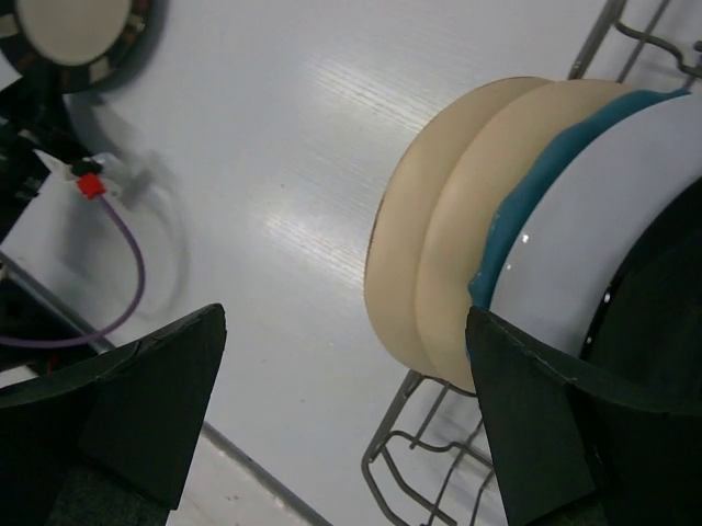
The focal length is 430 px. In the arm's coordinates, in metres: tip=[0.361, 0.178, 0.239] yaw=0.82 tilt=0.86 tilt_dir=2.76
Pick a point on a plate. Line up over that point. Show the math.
Plate: pixel (566, 254)
Going straight down, the gripper lands at: (414, 282)
Error right in the picture ~ 0.071 m
Error up in the picture ~ 0.017 m
Picture right, in the arm's axes = (cos(yaw), sin(yaw)) = (cos(0.82), sin(0.82)) = (0.682, 0.731)
Picture up, in the arm's axes = (-sin(yaw), cos(yaw)) = (-0.731, 0.682)
Move = error right * picture right + error up * picture up = 0.071 * (0.682, 0.731) + 0.017 * (-0.731, 0.682) = (0.036, 0.063) m
Goal = tip + move = (0.361, 0.178) + (0.036, 0.063) = (0.397, 0.241) m
Length of the move = sqrt(0.036**2 + 0.063**2) = 0.073 m
Lined up before moving (within 0.02 m)? 0.073 >= 0.02, so no
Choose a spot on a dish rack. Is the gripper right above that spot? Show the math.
Dish rack: pixel (415, 443)
Going straight down, the gripper lands at: (414, 282)
Error right in the picture ~ -0.028 m
Error up in the picture ~ -0.147 m
Picture right, in the arm's axes = (cos(yaw), sin(yaw)) = (cos(0.82), sin(0.82)) = (0.682, 0.731)
Picture up, in the arm's axes = (-sin(yaw), cos(yaw)) = (-0.731, 0.682)
Move = error right * picture right + error up * picture up = -0.028 * (0.682, 0.731) + (-0.147) * (-0.731, 0.682) = (0.088, -0.121) m
Goal = tip + move = (0.361, 0.178) + (0.088, -0.121) = (0.449, 0.057) m
Length of the move = sqrt(0.088**2 + (-0.121)**2) = 0.150 m
Lined up (within 0.02 m)? 0.150 >= 0.02, so no
